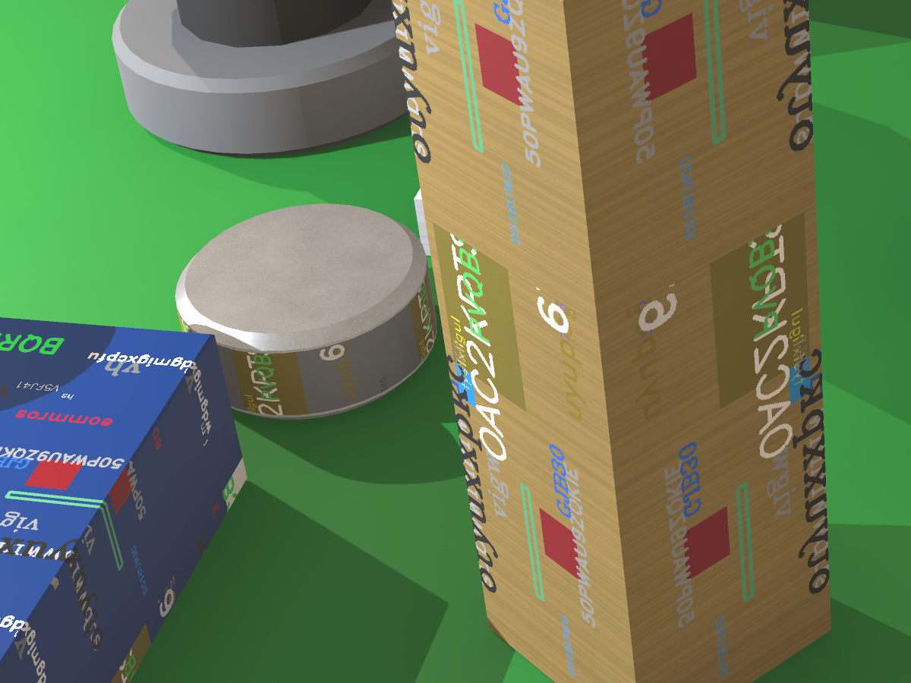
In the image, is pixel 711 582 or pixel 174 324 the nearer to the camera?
pixel 711 582

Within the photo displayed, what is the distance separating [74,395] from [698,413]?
0.206 m

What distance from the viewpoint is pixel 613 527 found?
552 millimetres

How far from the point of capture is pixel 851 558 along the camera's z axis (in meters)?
0.649

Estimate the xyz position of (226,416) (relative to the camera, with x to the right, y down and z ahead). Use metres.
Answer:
(-0.071, 0.023, 0.694)

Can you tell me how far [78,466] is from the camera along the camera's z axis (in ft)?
2.080

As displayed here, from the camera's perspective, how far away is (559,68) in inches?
18.86

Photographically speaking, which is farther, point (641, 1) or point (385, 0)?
point (385, 0)

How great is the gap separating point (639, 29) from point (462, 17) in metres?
0.043

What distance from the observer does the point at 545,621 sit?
0.608 m

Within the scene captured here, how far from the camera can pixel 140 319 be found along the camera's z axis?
0.796 m

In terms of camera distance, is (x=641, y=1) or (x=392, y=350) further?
(x=392, y=350)

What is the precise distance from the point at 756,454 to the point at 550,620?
0.255ft

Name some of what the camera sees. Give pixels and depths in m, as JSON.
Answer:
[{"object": "can", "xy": [311, 308], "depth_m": 0.725}]

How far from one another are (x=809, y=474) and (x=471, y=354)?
0.312 ft

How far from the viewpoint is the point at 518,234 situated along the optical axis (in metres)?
0.525

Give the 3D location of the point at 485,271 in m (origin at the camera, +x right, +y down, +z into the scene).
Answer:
(0.007, -0.017, 0.547)

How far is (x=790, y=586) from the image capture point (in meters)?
0.604
